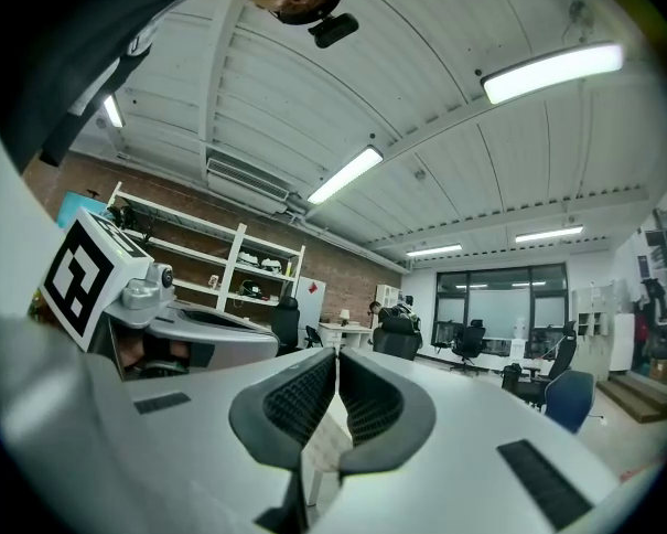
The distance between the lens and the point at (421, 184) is 2.0m.
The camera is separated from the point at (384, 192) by 2.4m.
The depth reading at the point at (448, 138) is 1.3m.
